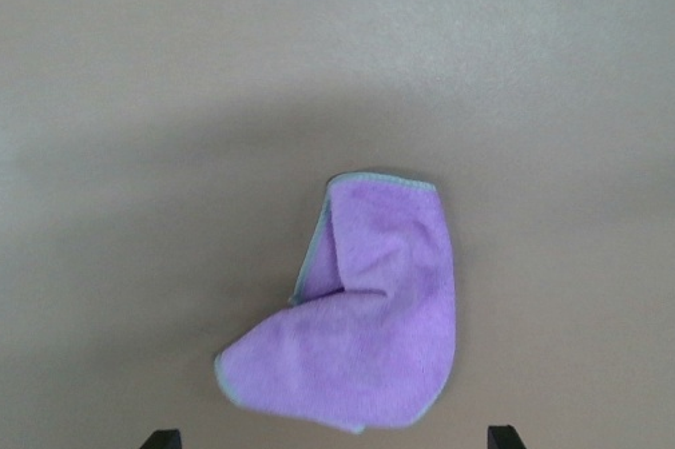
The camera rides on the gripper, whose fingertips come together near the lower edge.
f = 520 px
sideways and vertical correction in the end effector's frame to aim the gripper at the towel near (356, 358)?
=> right 0.2 cm and down 3.8 cm
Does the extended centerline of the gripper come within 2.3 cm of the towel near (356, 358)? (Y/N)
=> N
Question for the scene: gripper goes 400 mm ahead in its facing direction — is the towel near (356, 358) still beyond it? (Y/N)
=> N
